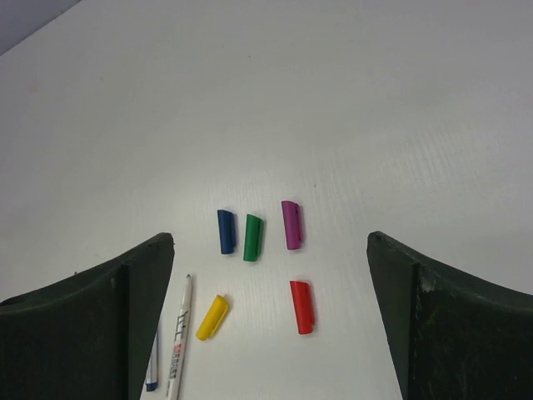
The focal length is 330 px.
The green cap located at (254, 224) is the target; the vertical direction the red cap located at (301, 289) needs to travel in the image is up.
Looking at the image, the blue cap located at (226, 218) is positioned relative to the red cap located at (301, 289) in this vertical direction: up.
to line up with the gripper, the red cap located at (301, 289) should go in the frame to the left.
